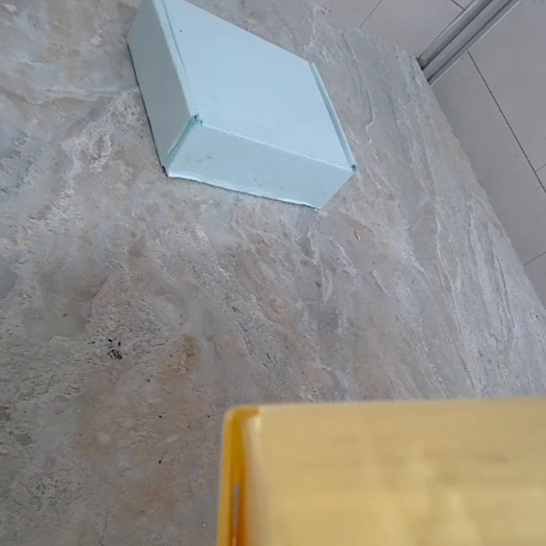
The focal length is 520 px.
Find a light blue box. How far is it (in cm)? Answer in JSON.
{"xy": [243, 119], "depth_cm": 33.2}
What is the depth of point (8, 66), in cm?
29.2
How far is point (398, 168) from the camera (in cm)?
55.5
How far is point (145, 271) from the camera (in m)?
0.289
